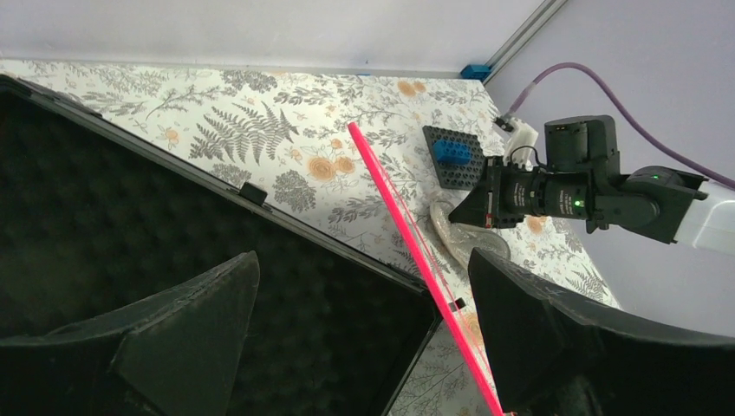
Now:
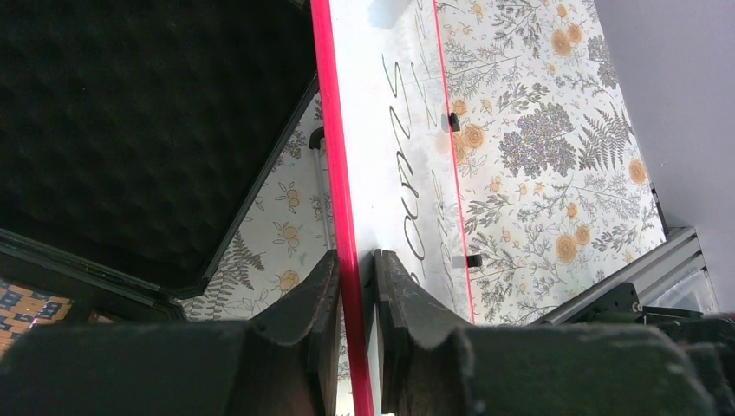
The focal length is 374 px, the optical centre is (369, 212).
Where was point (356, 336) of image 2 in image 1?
moved
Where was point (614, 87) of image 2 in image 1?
[580, 250]
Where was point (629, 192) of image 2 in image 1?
hidden
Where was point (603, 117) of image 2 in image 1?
[580, 277]
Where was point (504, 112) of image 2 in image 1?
hidden
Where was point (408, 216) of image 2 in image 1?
out of view
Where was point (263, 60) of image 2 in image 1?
[384, 318]
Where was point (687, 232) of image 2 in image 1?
hidden
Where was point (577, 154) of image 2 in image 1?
hidden
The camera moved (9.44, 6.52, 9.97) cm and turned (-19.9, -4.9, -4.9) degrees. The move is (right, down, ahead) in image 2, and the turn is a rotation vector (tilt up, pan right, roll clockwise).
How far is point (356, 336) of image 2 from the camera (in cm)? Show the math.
In image 1: it moved, so can't triangulate
Estimated depth ≈ 12.0 cm
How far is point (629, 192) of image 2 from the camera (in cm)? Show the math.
In image 1: hidden, so can't triangulate
Estimated depth ≈ 57.3 cm
